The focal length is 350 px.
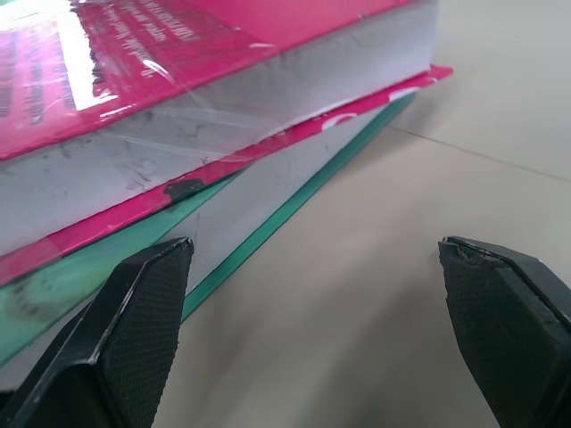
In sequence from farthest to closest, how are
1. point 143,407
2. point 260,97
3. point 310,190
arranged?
point 310,190 > point 260,97 > point 143,407

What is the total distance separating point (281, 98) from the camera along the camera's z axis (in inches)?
4.26

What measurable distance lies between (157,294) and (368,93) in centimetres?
10.3

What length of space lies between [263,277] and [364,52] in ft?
0.27

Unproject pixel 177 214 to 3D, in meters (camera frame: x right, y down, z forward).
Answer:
(-0.027, 0.000, 0.093)

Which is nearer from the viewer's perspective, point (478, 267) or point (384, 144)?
point (478, 267)

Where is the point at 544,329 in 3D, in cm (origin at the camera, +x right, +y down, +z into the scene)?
(4.5, 2.0, 6.0)

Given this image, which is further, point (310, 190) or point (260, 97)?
point (310, 190)

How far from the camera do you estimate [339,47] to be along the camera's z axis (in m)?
0.11

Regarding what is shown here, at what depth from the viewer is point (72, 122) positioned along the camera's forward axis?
79mm

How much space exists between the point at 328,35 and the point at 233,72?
3.4 centimetres

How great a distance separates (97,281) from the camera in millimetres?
83

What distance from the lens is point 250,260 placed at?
0.406ft

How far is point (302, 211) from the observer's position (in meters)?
0.13

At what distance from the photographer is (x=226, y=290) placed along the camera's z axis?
11.8 cm

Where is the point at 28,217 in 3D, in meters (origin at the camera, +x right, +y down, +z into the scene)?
(-0.060, 0.001, 0.083)

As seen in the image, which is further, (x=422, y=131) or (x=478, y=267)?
(x=422, y=131)

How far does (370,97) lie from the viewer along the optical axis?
0.13 m

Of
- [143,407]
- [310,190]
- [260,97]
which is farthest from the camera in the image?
[310,190]

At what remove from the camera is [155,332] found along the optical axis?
0.07 m

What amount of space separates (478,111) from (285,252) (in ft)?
0.37

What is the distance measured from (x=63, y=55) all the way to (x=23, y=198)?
55mm

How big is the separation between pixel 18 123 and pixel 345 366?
0.335 ft
